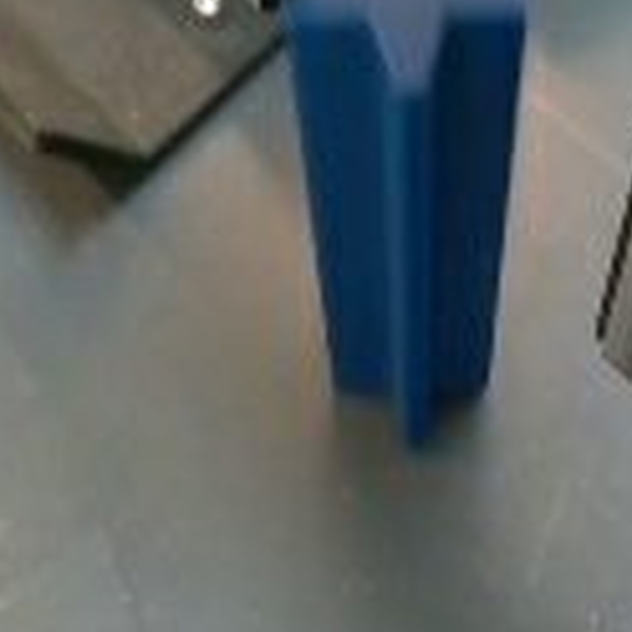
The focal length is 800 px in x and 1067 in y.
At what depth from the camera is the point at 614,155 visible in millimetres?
244

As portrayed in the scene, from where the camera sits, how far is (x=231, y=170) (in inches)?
10.15

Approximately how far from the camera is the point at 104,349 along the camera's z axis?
23.5 cm

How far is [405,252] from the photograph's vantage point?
15.7 cm

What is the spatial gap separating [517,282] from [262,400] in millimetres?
77

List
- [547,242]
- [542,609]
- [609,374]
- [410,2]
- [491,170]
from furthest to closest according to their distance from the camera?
[547,242] > [609,374] > [542,609] > [491,170] > [410,2]

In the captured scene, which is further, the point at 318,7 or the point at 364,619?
the point at 364,619

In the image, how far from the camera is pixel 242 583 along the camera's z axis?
20.2cm

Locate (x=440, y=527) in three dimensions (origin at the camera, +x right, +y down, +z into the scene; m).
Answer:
(0.032, 0.040, 0.201)

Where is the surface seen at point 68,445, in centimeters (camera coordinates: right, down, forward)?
(-6.6, 2.6, 22.4)

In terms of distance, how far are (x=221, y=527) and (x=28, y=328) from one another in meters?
0.078

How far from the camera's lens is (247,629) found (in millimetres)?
197

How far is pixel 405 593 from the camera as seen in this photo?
0.196 metres

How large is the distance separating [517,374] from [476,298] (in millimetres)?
36

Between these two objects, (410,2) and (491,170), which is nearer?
(410,2)

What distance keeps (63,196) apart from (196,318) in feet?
0.194

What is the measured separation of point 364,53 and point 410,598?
103mm

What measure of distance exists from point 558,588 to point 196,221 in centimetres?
13.4

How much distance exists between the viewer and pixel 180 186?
0.844ft

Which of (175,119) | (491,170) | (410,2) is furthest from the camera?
(175,119)

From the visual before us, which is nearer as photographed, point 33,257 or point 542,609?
point 542,609

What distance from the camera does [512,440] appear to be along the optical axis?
0.209 metres

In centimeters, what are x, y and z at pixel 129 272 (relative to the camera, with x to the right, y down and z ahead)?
(-5.5, -1.0, 24.6)
